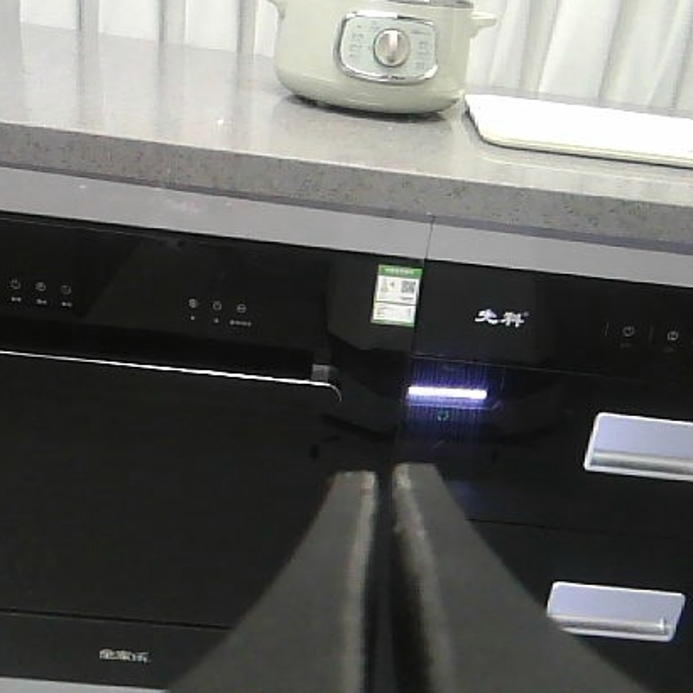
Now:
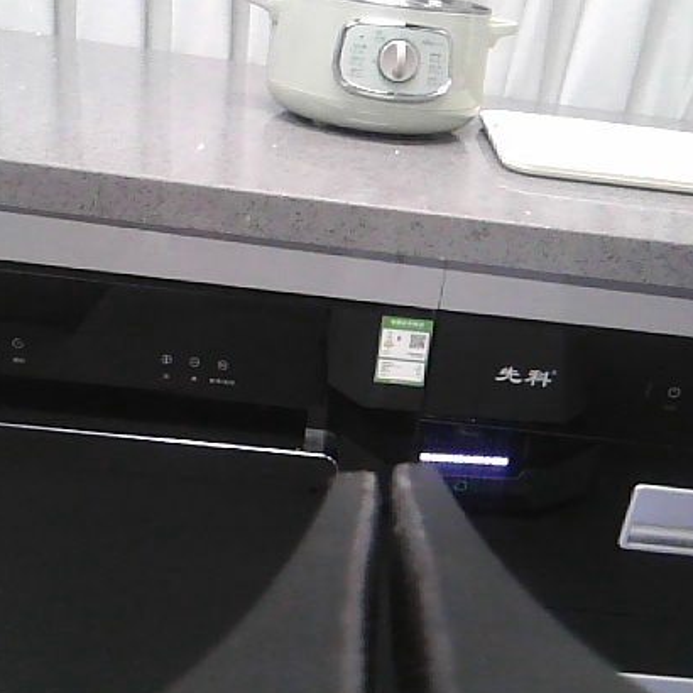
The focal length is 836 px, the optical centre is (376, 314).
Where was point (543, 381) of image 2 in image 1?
[516, 321]
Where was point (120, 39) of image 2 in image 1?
[139, 33]
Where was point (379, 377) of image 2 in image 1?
[375, 319]
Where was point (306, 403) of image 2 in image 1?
[312, 345]
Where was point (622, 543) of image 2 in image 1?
[587, 466]
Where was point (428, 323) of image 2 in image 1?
[417, 271]
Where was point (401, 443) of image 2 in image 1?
[394, 379]
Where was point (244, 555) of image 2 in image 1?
[258, 478]
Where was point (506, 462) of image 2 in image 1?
[484, 394]
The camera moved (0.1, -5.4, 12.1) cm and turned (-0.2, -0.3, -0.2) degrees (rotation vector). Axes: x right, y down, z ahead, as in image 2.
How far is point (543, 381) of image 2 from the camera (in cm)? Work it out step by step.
Same point in image 1: (516, 321)
Lens distortion: small
Corrected for the turn = (516, 321) rotated by (0.2, 0.3, 0.2) degrees = (520, 319)
Disparity in y = 319 - 381 = -62 px
Pixels from centre = 319 - 314 = 5 px
Depth = (focal length × move down - pixels from centre × move ahead) / disparity = (836 × (-5.4) - 5 × 12.1) / (-62) = (-4514.4 - 60.5) / (-62) = -4574.9 / (-62) = 73.8 cm
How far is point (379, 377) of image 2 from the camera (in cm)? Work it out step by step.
Same point in image 1: (375, 319)
Lens distortion: small
Corrected for the turn = (375, 319) rotated by (0.2, 0.3, 0.2) degrees = (379, 316)
Disparity in y = 316 - 377 = -61 px
Pixels from centre = 316 - 314 = 2 px
Depth = (focal length × move down - pixels from centre × move ahead) / disparity = (836 × (-5.4) - 2 × 12.1) / (-61) = (-4514.4 - 24.2) / (-61) = -4538.6 / (-61) = 74.4 cm
